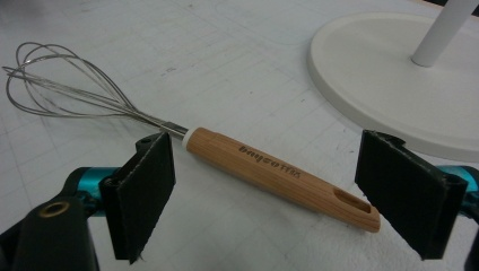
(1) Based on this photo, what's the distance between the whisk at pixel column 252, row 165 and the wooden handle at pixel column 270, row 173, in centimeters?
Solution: 1 centimeter.
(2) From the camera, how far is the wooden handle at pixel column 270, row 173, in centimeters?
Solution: 14 centimeters.
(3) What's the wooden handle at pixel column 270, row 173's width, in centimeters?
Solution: 2 centimeters.
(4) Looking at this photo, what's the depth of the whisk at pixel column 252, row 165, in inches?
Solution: 6 inches.
